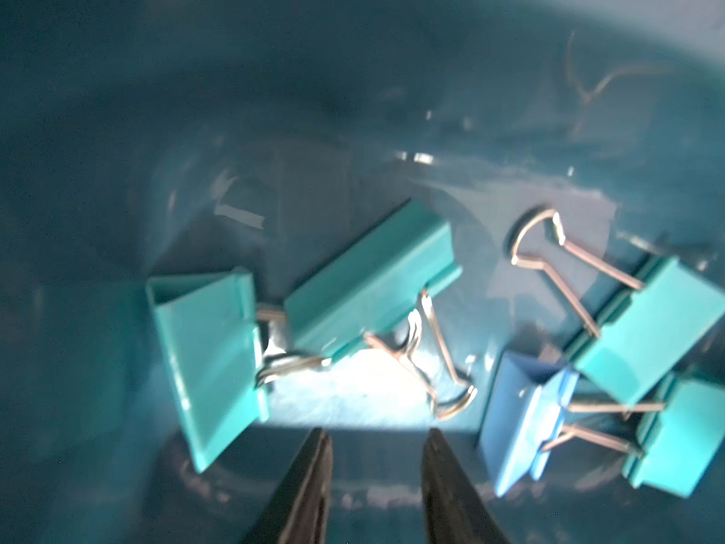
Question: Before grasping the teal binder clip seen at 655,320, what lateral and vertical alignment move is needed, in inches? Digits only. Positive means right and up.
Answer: 4.3, 0.8

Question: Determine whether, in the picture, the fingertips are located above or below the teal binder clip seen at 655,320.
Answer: below

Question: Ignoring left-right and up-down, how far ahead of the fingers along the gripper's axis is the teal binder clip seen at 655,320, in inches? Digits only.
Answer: 1.4

